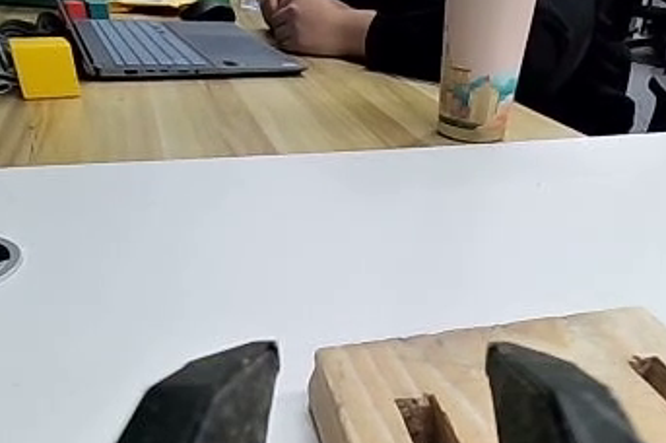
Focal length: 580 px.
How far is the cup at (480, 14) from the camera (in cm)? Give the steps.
Real size ≈ 7.0 cm
Opposite edges: (445, 13), (532, 17)
Apparent size = √((532 - 445)² + (17 - 13)²) = 87 px
Distance = focal length × real size / apparent size = 580 × 7.0 / 87 = 46.7 cm
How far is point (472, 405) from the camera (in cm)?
18.2
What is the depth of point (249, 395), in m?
0.084
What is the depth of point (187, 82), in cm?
59.1
